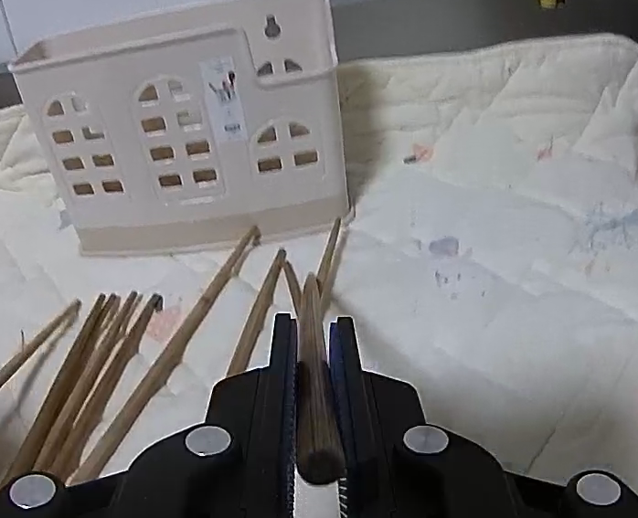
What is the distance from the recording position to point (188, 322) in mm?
304

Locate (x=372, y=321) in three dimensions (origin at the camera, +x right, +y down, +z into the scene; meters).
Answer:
(0.028, 0.033, 0.297)

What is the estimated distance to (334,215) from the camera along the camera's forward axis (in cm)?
36.2

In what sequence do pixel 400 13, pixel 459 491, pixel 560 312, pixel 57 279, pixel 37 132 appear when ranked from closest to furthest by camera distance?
pixel 459 491, pixel 560 312, pixel 37 132, pixel 57 279, pixel 400 13

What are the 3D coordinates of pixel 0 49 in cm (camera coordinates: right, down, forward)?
(-27.7, -17.5, 40.7)

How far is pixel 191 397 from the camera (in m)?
0.27

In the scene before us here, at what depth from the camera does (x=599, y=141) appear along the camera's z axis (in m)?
0.40

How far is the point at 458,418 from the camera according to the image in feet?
0.80

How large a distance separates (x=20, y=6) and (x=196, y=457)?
17.75 inches

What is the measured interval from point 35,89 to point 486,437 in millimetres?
304

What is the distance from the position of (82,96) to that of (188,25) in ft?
0.28

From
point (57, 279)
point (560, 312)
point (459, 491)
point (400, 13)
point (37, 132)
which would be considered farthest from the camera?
point (400, 13)

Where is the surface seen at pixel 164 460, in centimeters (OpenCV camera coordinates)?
(-2.2, 3.0, 7.6)

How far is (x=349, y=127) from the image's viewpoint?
0.42m

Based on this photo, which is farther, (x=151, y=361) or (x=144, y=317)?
(x=144, y=317)

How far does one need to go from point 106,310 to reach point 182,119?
0.12m

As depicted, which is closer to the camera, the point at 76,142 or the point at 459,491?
the point at 459,491

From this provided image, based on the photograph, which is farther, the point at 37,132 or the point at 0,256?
the point at 0,256

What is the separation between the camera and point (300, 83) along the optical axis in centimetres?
30.1

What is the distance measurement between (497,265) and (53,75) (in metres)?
0.28

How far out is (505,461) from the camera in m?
0.22

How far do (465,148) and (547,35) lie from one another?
0.12 meters

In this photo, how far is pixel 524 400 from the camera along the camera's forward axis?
244mm
